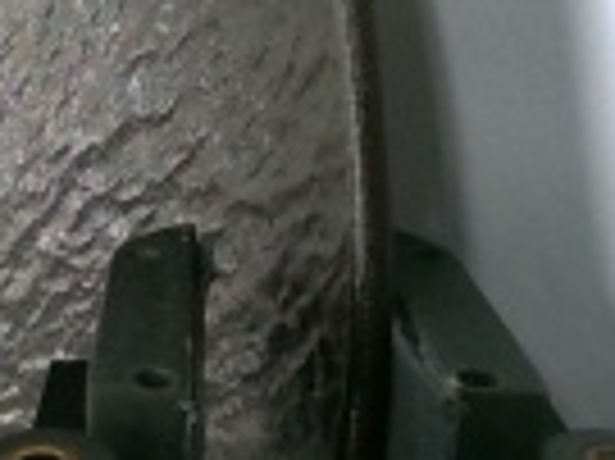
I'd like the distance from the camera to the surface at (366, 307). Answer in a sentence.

The surface at (366, 307) lies at roughly 3.5 inches from the camera.

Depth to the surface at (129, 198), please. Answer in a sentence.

Seen from the camera, the surface at (129, 198) lies at a depth of 5.8 inches.

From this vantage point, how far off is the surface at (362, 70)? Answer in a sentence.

In camera coordinates, the surface at (362, 70) has a depth of 3.9 inches.

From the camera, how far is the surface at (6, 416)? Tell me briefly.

The surface at (6, 416) sits 6.9 inches from the camera.

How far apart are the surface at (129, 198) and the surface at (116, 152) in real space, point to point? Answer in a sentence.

The straight-line distance between the surface at (129, 198) and the surface at (116, 152) is 0.4 inches.

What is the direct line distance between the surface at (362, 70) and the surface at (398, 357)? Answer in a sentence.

The real-world distance between the surface at (362, 70) and the surface at (398, 357) is approximately 1.2 inches.

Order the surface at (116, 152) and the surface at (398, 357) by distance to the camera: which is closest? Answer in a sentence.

Between the surface at (398, 357) and the surface at (116, 152), the nearer to the camera turns out to be the surface at (398, 357).

